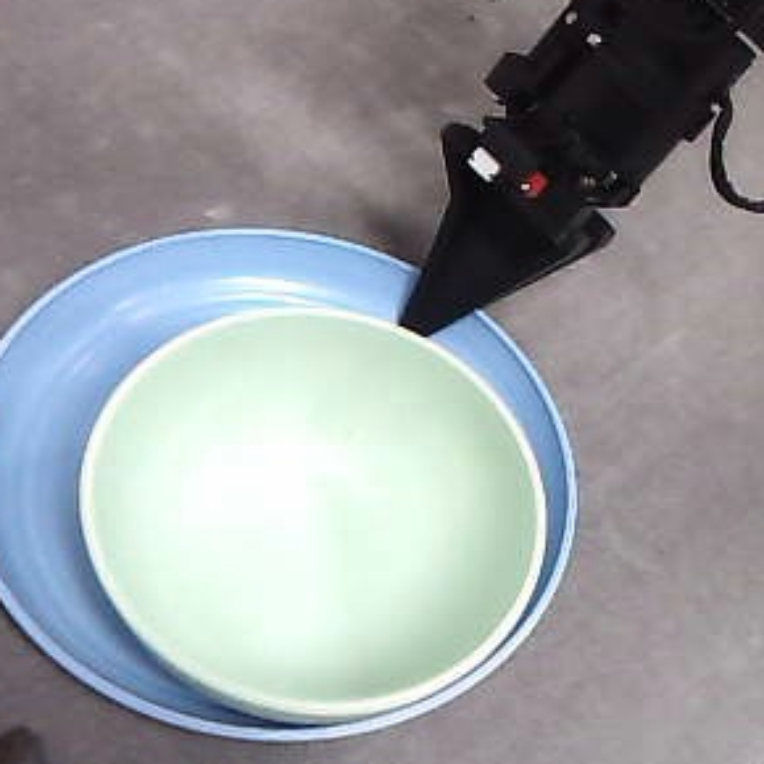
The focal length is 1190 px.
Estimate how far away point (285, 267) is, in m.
0.450
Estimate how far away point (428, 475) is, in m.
0.419
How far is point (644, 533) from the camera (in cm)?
44.5
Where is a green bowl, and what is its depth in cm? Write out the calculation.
Position in the image: (312, 493)
Endpoints: (120, 607), (509, 413)
Size in the image = √((509 − 120)² + (607 − 413)²) = 435 px
Physical size ≈ 14.4 cm
Depth = focal length × physical size / size in the image = 1190 × 14.4 / 435 = 39.4 cm
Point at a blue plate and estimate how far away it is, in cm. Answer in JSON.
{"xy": [61, 359], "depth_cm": 41.1}
